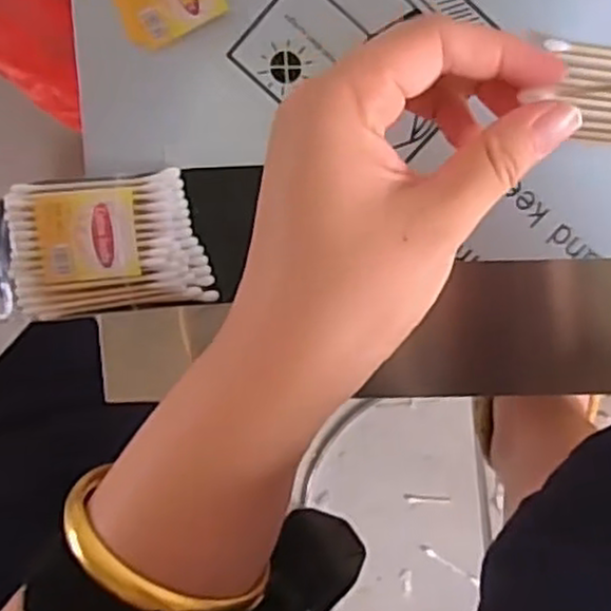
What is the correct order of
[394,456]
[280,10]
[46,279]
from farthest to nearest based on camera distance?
[394,456] → [46,279] → [280,10]

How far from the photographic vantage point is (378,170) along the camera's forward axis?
214 mm

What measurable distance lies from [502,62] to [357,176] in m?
0.061

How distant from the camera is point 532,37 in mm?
297

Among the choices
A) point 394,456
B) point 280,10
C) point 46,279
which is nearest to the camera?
point 280,10

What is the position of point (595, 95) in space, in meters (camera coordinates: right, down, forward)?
(0.124, -0.089, 0.298)

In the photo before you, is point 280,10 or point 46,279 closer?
point 280,10

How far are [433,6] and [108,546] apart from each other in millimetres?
235

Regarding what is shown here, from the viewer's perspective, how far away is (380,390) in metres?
0.632

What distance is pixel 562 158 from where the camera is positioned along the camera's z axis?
0.311m

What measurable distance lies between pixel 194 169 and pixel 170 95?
1.38 inches

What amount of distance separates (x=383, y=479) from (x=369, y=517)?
50 millimetres

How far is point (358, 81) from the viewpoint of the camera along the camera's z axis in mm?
209

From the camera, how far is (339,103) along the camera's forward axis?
20.9cm

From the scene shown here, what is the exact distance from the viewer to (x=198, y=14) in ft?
1.068

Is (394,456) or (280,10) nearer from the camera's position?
(280,10)

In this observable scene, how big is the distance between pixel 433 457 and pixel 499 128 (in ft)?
2.099

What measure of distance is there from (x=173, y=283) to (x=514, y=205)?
15.7 cm

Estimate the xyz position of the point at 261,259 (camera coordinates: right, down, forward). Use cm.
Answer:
(-1.3, -1.5, 23.2)

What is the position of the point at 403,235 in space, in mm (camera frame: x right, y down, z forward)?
(28, -20, 210)

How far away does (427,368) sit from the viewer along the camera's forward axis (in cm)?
62.4

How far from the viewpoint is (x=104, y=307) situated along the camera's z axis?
0.357 metres
